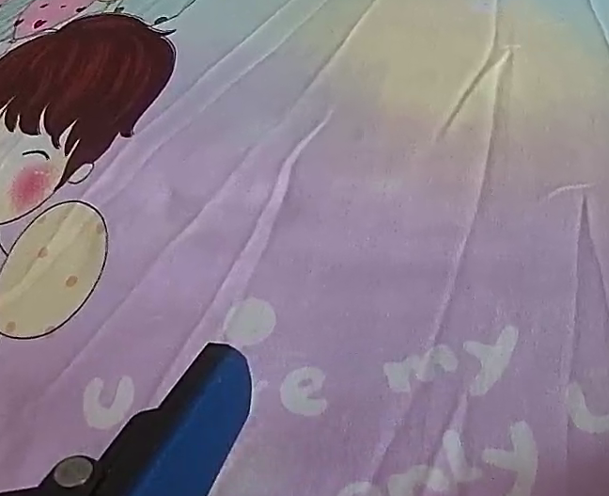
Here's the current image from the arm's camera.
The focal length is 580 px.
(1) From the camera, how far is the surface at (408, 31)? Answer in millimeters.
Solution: 263 millimeters.
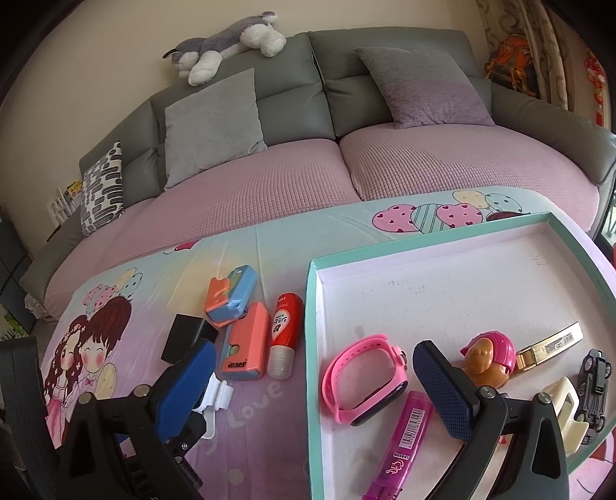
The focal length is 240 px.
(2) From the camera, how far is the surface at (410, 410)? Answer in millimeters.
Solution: 120 millimeters.
